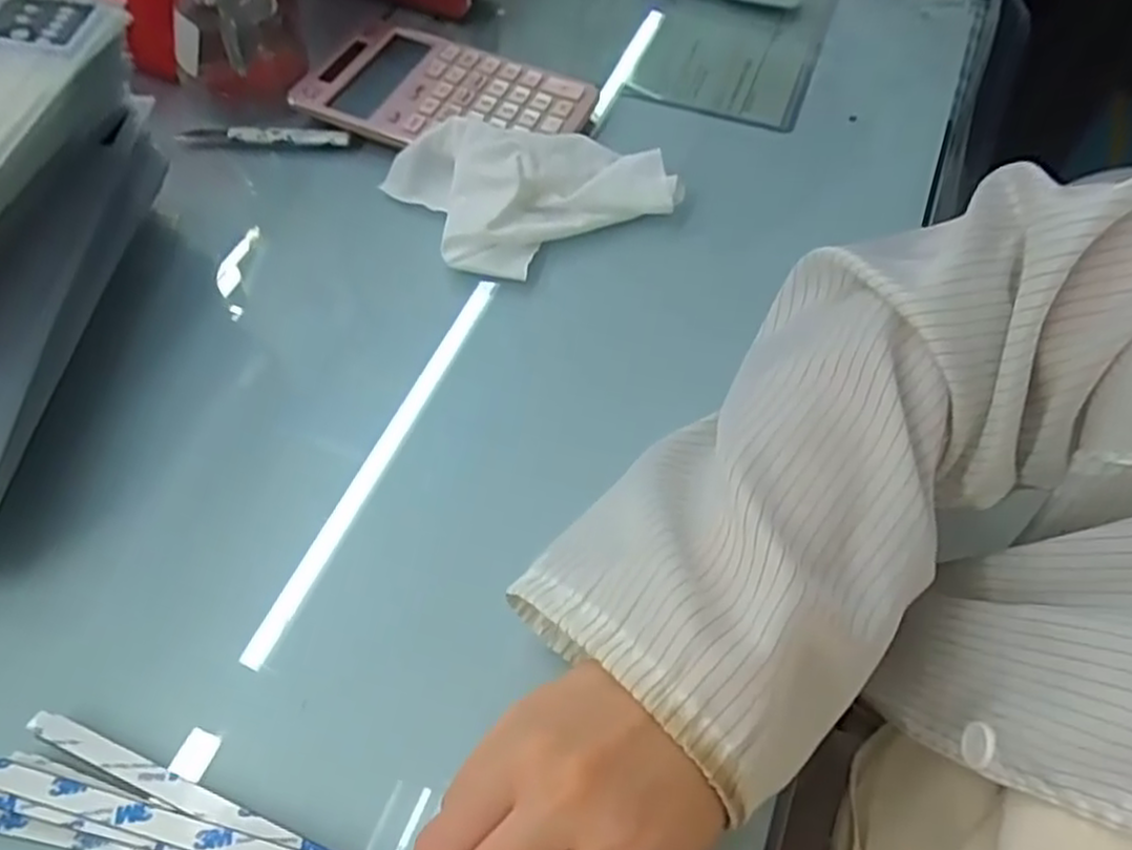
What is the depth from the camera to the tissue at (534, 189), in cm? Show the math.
Edges: (393, 162), (673, 212)
True size parallel to the image plane ≈ 16.7 cm
Size in the image = √((673 - 393)² + (212 - 162)²) = 284 px
Focal length ≈ 750 px
Depth = focal length × true size / size in the image = 750 × 16.7 / 284 = 44.1 cm
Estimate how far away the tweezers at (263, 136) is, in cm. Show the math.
Edges: (178, 134), (351, 139)
True size parallel to the image plane ≈ 11.0 cm
Size in the image = √((351 - 178)² + (139 - 134)²) = 173 px
Depth = focal length × true size / size in the image = 750 × 11.0 / 173 = 47.7 cm
